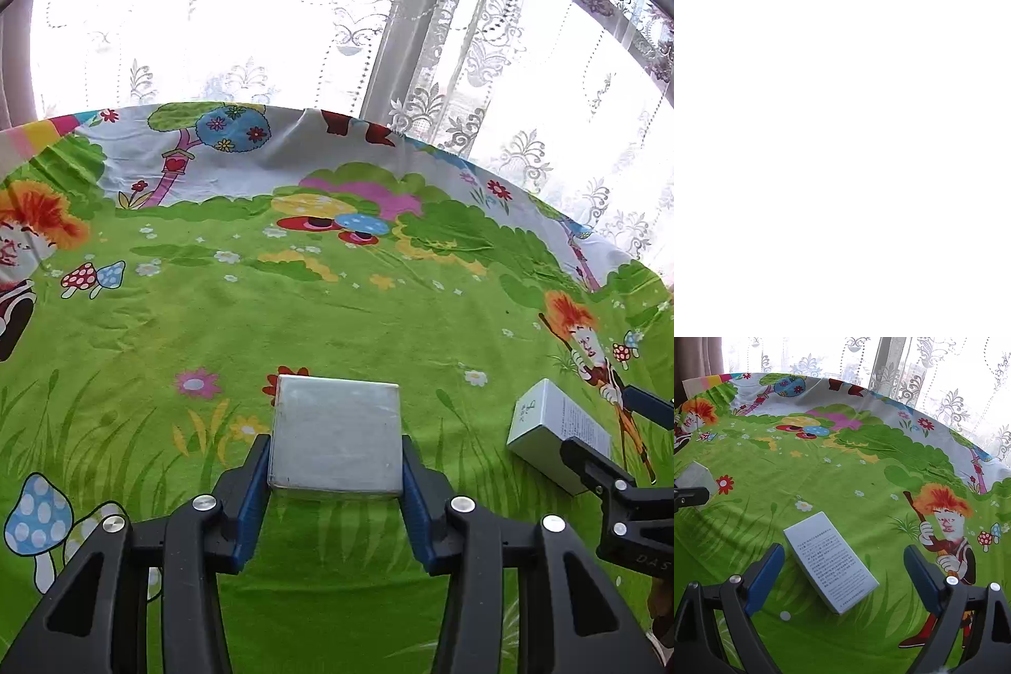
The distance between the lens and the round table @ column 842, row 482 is 23.5 cm.
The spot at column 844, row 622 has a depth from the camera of 13.0 cm.
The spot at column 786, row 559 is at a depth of 15.7 cm.
